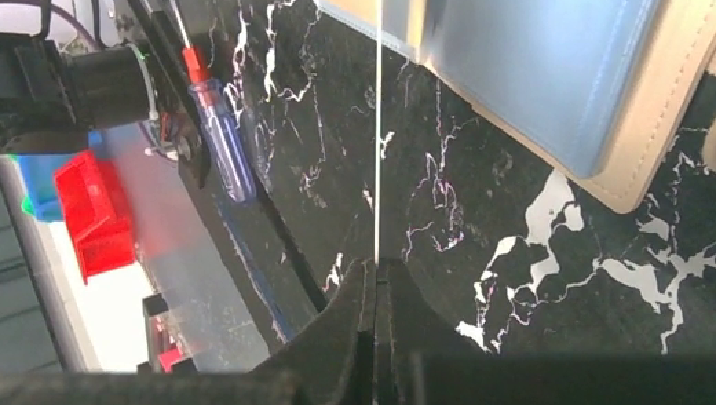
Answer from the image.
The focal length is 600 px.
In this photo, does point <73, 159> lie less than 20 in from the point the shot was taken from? No.
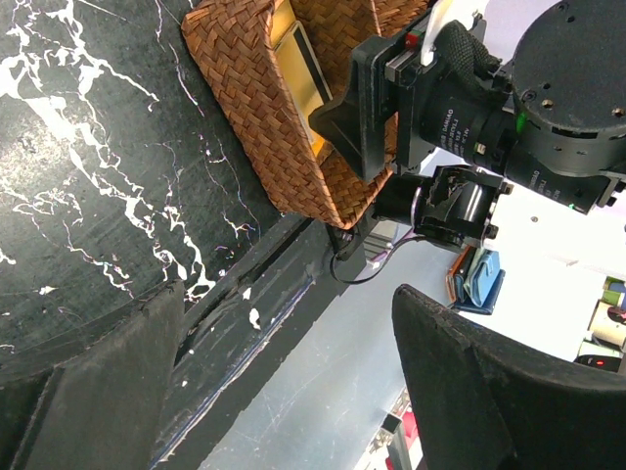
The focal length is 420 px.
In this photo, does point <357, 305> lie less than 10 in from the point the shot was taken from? No.
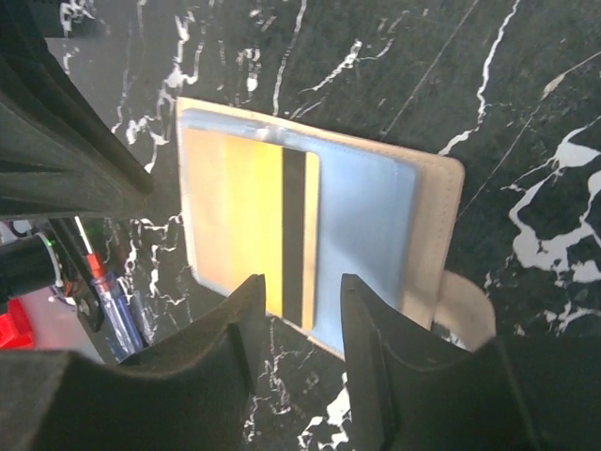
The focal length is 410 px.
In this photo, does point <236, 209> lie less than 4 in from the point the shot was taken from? No.
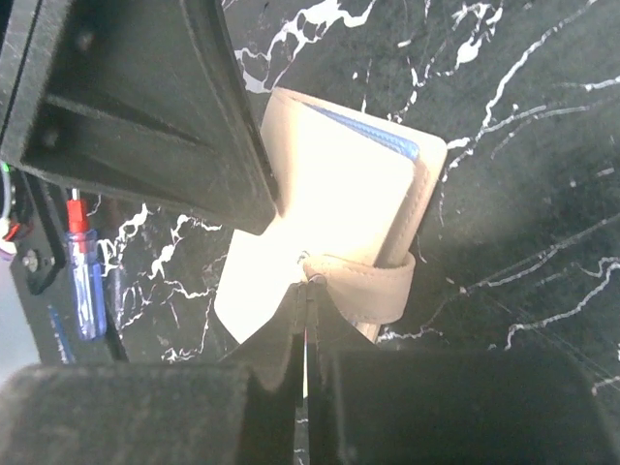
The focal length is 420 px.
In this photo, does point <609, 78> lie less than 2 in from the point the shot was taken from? No.
